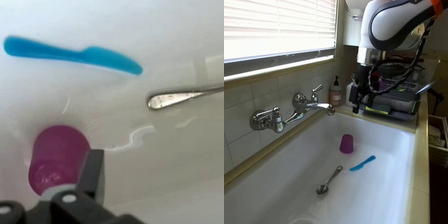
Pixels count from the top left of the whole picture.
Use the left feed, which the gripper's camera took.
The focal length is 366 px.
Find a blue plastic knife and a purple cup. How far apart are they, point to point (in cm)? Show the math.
Blue plastic knife: at (71, 54), depth ≈ 46.3 cm
Purple cup: at (60, 155), depth ≈ 43.2 cm
Difference in the image plane ≈ 12.6 cm
Depth difference = 46.3 − 43.2 = 3.1 cm
Total distance = √(difference in the image plane² + depth difference²) = √(12.6² + 3.1²) = 13.0 cm
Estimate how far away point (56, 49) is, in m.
0.459
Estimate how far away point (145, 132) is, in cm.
50.7
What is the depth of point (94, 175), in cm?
13.3
